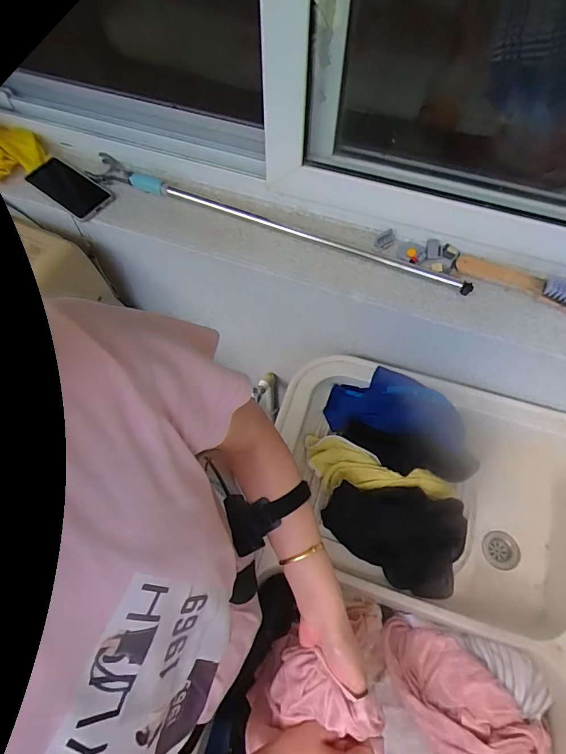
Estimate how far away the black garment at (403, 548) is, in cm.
69.5
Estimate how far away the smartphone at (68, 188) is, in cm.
76.4
